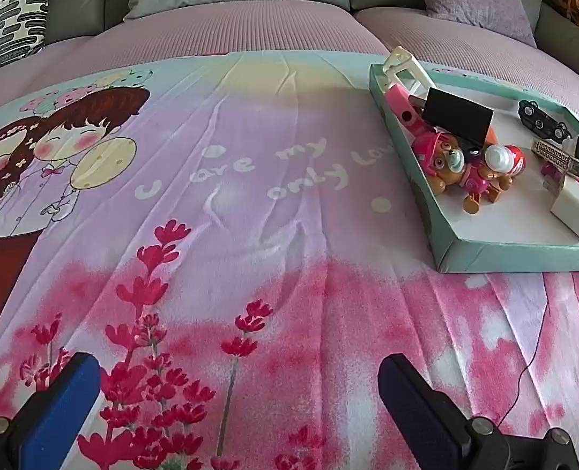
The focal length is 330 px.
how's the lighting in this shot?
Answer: it's fairly even and bright enough to see the printed flowers and the things in the tray clearly.
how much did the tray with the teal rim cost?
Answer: can't tell, a photo doesn't show what the tray cost.
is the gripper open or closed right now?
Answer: it's open
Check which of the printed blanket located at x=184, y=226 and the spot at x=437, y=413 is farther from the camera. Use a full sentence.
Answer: Between the printed blanket located at x=184, y=226 and the spot at x=437, y=413, the greater distance from the camera belongs to the printed blanket located at x=184, y=226.
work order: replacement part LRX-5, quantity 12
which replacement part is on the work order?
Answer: the replacement part listed is LRX-5.
